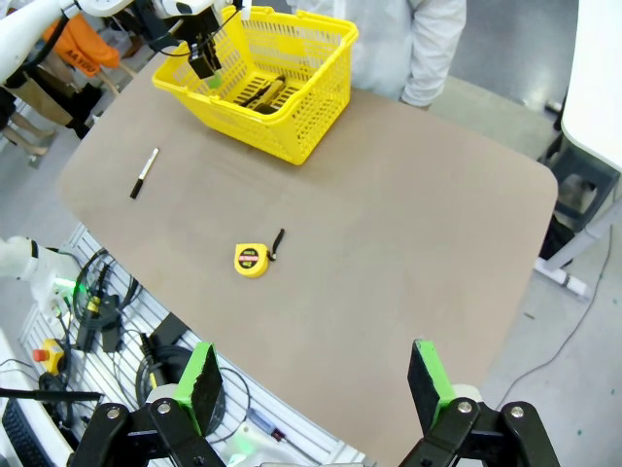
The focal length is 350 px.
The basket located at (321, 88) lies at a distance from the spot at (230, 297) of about 15in.
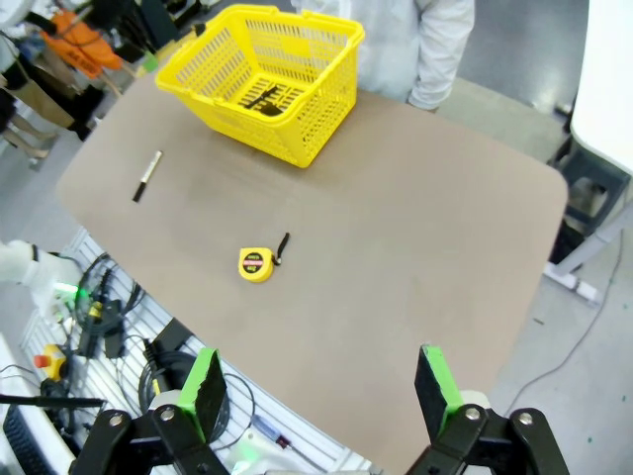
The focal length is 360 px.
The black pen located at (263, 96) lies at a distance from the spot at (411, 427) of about 28in.
